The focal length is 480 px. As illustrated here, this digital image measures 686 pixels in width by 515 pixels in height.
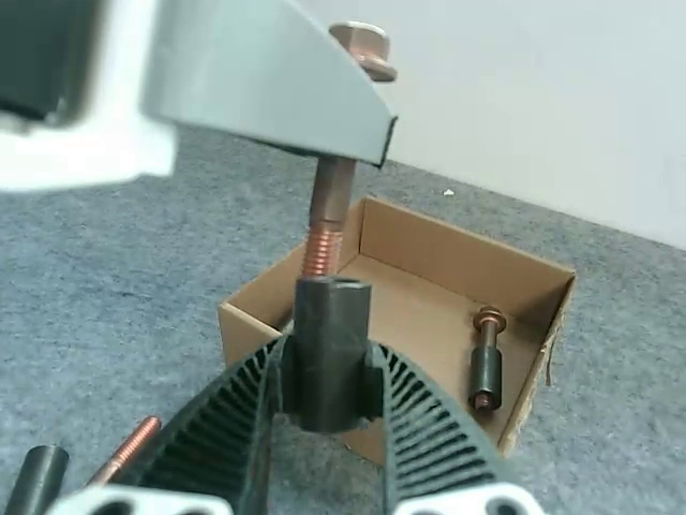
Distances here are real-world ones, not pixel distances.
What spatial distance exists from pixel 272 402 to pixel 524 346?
0.248 meters

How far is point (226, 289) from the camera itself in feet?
1.134

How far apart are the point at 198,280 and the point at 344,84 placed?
29.1 cm

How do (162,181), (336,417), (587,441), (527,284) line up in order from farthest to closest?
(162,181) > (527,284) > (587,441) > (336,417)

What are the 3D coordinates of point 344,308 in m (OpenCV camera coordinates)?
(-0.002, 0.012, 0.113)

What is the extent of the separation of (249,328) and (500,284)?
175mm

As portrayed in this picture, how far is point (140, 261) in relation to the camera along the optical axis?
1.195 ft

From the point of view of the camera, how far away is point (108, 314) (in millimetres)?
317

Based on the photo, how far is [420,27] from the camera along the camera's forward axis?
0.444 m

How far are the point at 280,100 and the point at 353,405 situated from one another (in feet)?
0.245

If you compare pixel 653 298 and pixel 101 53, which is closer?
pixel 101 53

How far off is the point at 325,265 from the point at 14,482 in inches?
8.39

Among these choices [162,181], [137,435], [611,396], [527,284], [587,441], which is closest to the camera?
[137,435]

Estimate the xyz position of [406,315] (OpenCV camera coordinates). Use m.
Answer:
(0.035, 0.040, 0.332)

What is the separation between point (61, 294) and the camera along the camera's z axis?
32.9 centimetres

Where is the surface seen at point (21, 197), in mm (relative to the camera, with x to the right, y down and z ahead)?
(-291, -52, 423)

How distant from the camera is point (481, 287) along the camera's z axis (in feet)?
1.110

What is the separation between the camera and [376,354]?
11.8 centimetres

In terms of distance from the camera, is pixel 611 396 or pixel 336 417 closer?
pixel 336 417

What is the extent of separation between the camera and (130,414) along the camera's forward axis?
0.849 feet

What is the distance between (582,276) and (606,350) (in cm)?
8.0

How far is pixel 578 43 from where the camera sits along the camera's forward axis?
38.9 centimetres
